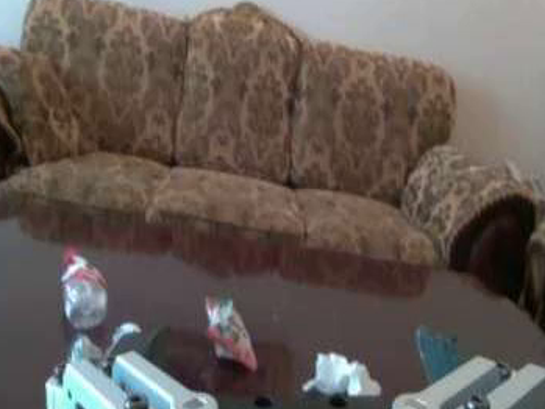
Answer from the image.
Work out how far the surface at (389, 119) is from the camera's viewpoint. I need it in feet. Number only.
8.1
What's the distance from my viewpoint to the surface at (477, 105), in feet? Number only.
9.3
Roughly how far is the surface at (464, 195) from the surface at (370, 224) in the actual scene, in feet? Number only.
1.2
